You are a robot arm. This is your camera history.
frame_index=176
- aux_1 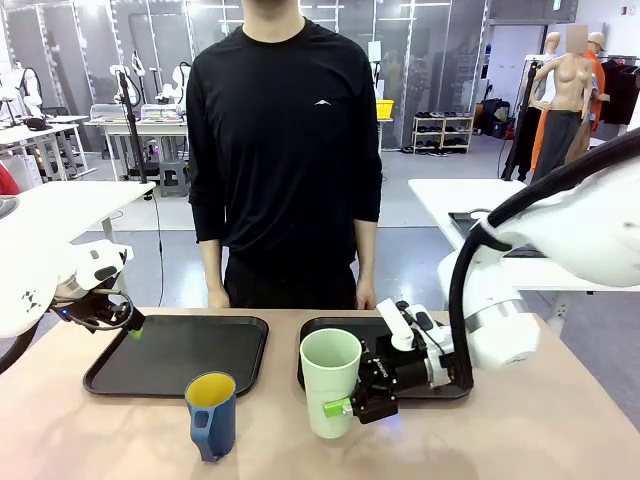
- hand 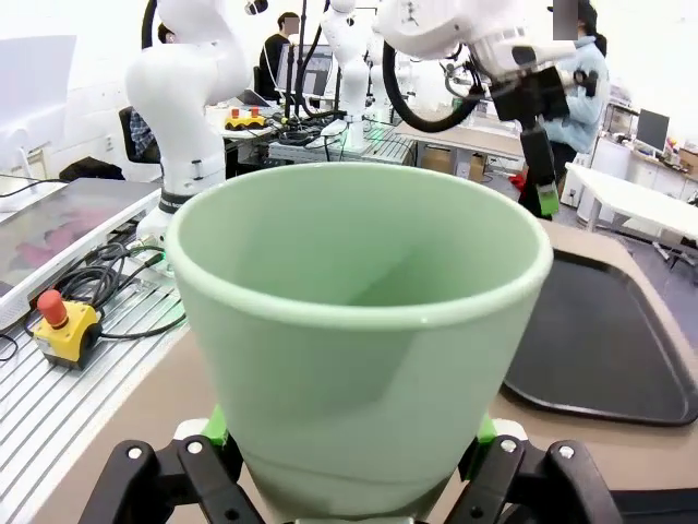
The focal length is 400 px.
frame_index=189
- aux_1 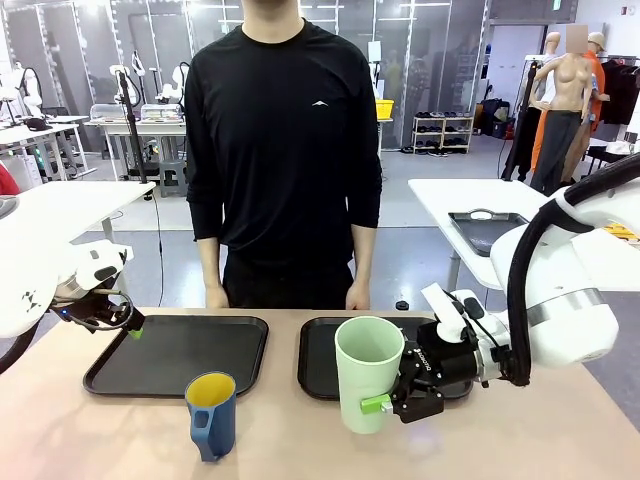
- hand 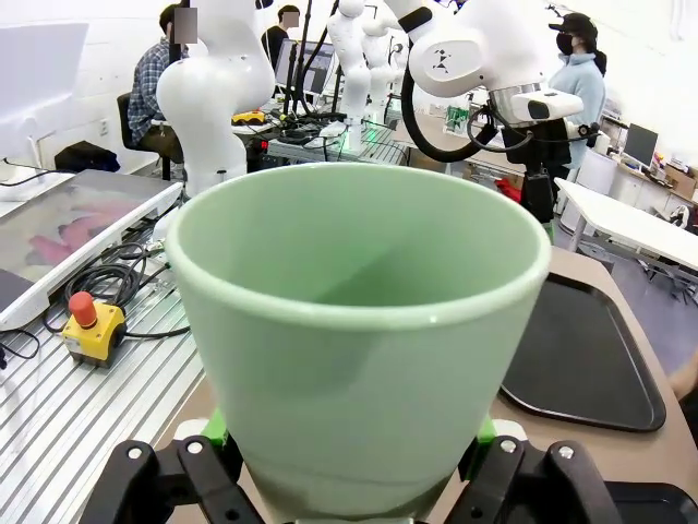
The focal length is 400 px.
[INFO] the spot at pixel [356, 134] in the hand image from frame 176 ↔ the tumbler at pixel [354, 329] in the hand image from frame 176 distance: 1640 mm
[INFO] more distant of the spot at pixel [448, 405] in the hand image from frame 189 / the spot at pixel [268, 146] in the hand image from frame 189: the spot at pixel [268, 146] in the hand image from frame 189
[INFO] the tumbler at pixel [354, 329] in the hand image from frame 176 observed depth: 52 mm
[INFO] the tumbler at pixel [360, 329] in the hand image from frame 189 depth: 53 mm
